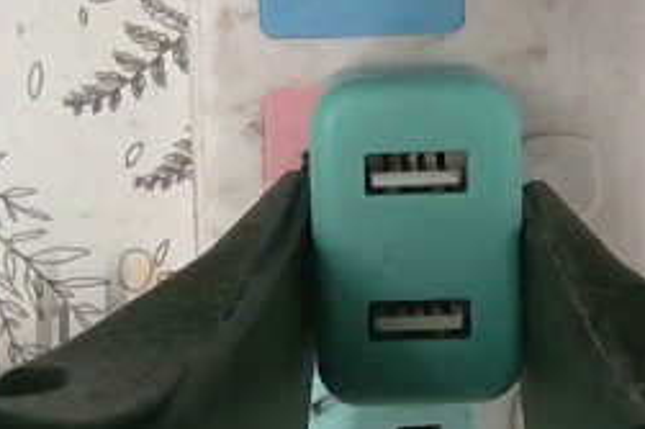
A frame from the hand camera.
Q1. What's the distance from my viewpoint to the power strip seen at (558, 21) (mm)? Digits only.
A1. 169

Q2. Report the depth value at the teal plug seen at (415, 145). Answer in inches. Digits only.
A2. 4.8

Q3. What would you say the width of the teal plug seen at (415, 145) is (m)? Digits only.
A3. 0.025

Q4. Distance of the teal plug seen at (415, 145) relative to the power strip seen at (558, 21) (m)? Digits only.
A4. 0.055

